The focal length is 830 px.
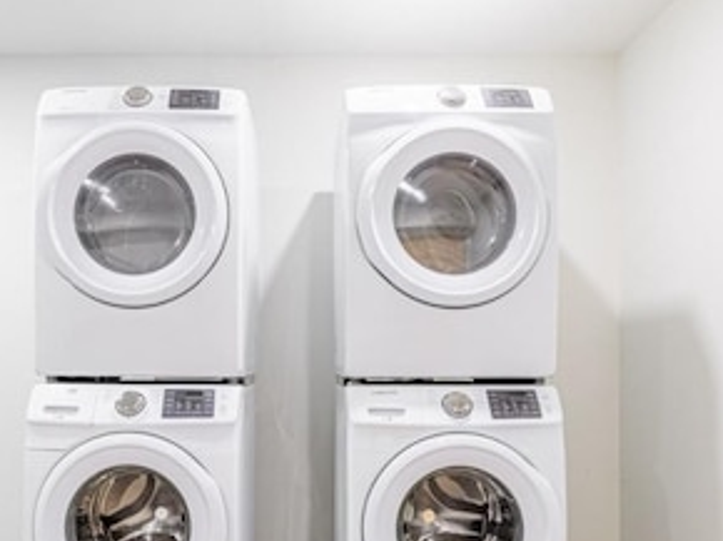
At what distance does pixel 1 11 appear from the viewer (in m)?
2.96

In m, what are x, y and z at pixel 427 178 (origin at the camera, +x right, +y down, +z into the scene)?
(0.19, -0.26, 2.54)

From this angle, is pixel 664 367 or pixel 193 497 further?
pixel 664 367

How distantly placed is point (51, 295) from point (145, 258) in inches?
11.9

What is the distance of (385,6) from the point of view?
3023 mm

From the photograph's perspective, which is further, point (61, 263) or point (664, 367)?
point (664, 367)

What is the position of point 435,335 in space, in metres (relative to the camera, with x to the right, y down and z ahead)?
(0.21, 0.19, 2.40)

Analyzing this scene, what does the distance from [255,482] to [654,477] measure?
1.51 metres

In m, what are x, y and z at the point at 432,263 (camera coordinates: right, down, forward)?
(0.21, -0.01, 2.56)

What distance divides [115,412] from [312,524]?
4.15 ft

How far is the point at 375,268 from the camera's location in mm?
2398

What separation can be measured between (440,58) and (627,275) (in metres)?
1.16

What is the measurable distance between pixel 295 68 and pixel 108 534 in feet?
6.59

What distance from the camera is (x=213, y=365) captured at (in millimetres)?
2377

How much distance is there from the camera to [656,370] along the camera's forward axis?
3080mm

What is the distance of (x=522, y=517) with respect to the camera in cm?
229

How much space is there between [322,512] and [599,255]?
1546 mm

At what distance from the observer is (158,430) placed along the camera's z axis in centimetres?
225

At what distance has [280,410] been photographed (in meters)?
3.30

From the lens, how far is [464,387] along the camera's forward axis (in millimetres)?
2382

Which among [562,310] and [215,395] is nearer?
[215,395]
